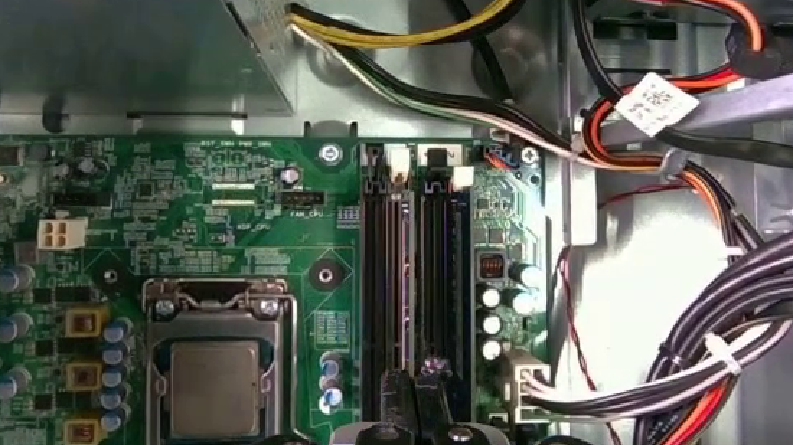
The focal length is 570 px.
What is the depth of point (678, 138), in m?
0.147
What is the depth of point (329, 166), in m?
0.206
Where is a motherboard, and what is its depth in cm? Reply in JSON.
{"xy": [146, 306], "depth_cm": 19.6}
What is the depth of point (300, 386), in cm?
20.2
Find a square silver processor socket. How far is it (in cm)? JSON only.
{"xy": [214, 396], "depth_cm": 19.4}
